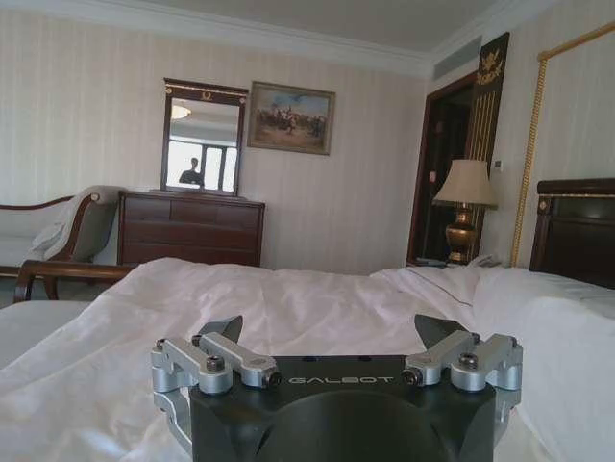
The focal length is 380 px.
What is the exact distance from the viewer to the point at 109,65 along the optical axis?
3252 millimetres

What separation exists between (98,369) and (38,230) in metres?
3.134

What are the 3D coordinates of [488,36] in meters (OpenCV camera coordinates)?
(1.371, -1.519, 2.864)

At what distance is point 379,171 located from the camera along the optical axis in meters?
3.813

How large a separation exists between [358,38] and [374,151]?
1.053 metres

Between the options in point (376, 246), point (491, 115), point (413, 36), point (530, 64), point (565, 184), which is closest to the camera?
point (565, 184)

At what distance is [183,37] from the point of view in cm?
333.5

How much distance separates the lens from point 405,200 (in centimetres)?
389.7

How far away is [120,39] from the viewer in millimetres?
3245

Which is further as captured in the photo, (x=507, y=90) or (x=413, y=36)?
(x=413, y=36)

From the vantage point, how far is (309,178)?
12.118ft

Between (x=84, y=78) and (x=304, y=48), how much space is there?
1.953m

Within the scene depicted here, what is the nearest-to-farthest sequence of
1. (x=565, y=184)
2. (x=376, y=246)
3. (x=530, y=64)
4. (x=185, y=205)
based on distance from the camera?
1. (x=565, y=184)
2. (x=530, y=64)
3. (x=185, y=205)
4. (x=376, y=246)

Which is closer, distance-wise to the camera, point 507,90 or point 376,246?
point 507,90

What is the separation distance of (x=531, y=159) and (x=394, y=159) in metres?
1.601

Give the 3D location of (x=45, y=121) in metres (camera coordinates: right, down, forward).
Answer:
(-2.247, -0.971, 3.211)

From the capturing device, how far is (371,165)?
149.24 inches

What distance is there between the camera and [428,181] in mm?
3735

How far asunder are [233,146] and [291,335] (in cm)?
284.4

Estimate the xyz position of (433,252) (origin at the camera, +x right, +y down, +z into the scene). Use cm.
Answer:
(122.8, 16.7, 371.5)

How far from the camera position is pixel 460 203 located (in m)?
2.558

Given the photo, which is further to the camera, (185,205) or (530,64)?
(185,205)

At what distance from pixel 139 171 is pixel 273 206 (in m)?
1.243
